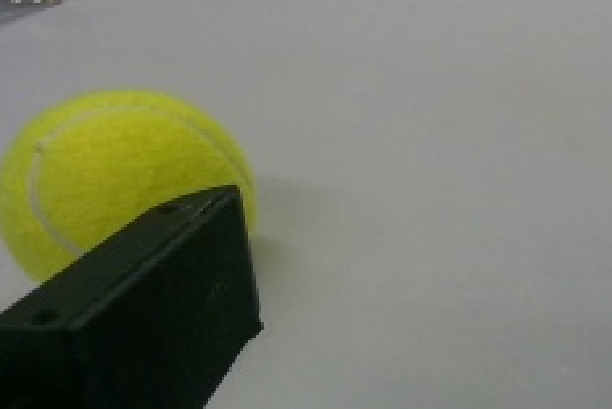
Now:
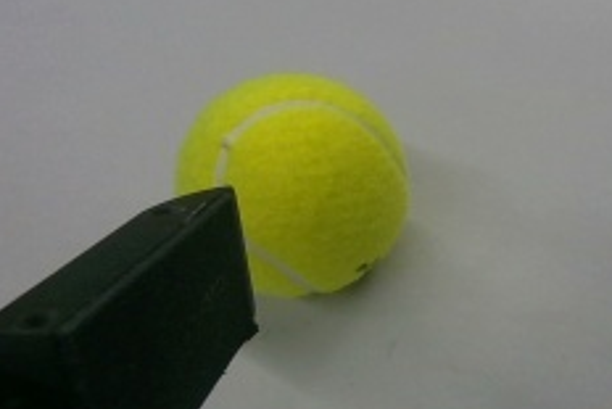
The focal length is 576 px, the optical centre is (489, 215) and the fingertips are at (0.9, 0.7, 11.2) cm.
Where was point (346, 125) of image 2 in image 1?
[172, 125]
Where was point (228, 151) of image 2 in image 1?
[41, 154]
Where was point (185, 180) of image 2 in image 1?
[0, 192]
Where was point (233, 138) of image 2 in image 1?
[47, 141]
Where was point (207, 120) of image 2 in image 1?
[24, 129]
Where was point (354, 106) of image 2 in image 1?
[183, 112]
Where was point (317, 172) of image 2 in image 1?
[137, 165]
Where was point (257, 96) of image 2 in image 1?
[77, 104]
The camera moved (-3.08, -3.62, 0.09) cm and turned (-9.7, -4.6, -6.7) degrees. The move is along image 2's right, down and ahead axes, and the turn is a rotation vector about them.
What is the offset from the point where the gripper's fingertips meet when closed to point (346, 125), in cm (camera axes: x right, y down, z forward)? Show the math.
Same point in image 1: (172, 125)
Lens distortion: small
With the camera's turn undone = (172, 125) rotated by (9.7, 4.6, 6.7) degrees = (235, -7)
Shift in y = -7 - 125 = -132 px
Pixels from centre = -7 - 215 = -222 px
Depth = (focal length × move down - pixels from centre × move ahead) / shift = (576 × (-3.62) - (-222) × 0.09) / (-132) = (-2085.12 - (-19.98)) / (-132) = -2065.14 / (-132) = 15.6 cm
Right of the camera = (x - centre x) × depth / focal length = (346 - 489) × 15.6 / 576 = -3.9 cm
Down from the camera = (y - centre y) × depth / focal length = (125 - 215) × 15.6 / 576 = -2.4 cm
Offset = (right, down, depth) - fingertips = (-3.9, -2.4, 15.6) - (0.9, 0.7, 11.2) = (-4.8, -3.1, 4.4) cm
If I closed now, would that point be between the fingertips? no
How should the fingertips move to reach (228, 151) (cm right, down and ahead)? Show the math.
Same point in image 1: (41, 154)
Lens distortion: small
With the camera's turn undone = (41, 154) rotated by (9.7, 4.6, 6.7) degrees = (111, 10)
Shift in y = 10 - 151 = -141 px
Pixels from centre = 10 - 215 = -205 px
Depth = (focal length × move down - pixels from centre × move ahead) / shift = (576 × (-3.62) - (-205) × 0.09) / (-141) = (-2085.12 - (-18.45)) / (-141) = -2066.67 / (-141) = 14.7 cm
Right of the camera = (x - centre x) × depth / focal length = (228 - 489) × 14.7 / 576 = -6.7 cm
Down from the camera = (y - centre y) × depth / focal length = (151 - 215) × 14.7 / 576 = -1.6 cm
Offset = (right, down, depth) - fingertips = (-6.7, -1.6, 14.7) - (0.9, 0.7, 11.2) = (-7.6, -2.3, 3.5) cm
If I closed now, would that point be between the fingertips? no
